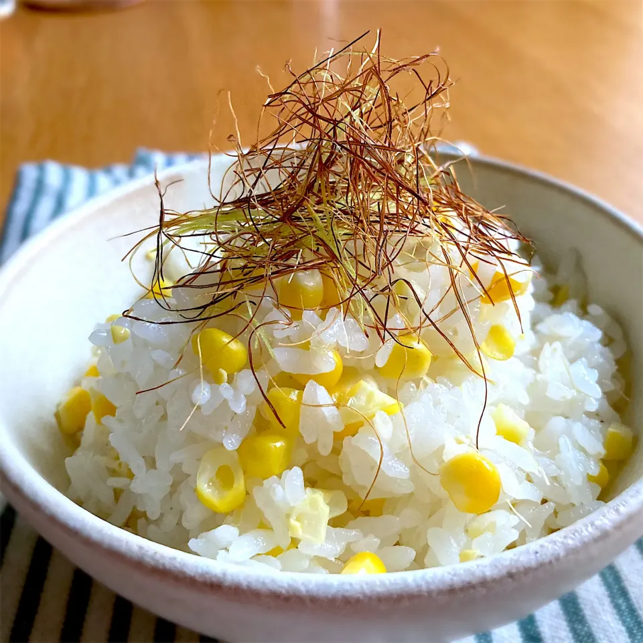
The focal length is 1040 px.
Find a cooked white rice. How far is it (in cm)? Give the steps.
Pixel: (347, 468)
Edge pixels: (66, 460), (617, 416)
Size in the image = √((617 − 66)² + (460 − 416)²) = 553 px
True size ≈ 8.8 cm
Depth = focal length × true size ÷ size in the image = 1040 × 8.8 ÷ 553 = 16.5 cm
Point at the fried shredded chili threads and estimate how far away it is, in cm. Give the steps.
Pixel: (341, 199)
Edge pixels: (130, 256), (451, 166)
Size in the image = √((451 − 130)² + (256 − 166)²) = 333 px
True size ≈ 5.9 cm
Depth = focal length × true size ÷ size in the image = 1040 × 5.9 ÷ 333 = 18.4 cm
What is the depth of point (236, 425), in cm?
16.2
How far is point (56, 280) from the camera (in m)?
0.196
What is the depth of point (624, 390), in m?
0.188
